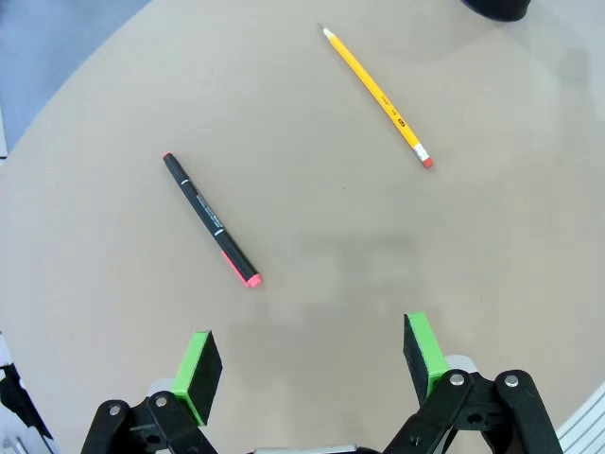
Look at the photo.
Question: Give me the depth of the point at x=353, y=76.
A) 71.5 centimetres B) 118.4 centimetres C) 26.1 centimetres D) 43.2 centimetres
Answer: C

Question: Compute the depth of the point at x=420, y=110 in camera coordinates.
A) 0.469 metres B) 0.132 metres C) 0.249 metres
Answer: C

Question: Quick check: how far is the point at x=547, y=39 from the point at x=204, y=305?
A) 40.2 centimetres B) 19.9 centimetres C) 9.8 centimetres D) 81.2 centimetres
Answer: A

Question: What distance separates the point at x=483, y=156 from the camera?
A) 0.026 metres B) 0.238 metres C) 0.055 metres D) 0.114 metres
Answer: B

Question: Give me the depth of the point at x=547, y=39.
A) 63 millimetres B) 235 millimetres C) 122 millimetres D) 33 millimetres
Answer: B

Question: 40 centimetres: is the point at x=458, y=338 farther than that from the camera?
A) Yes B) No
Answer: B

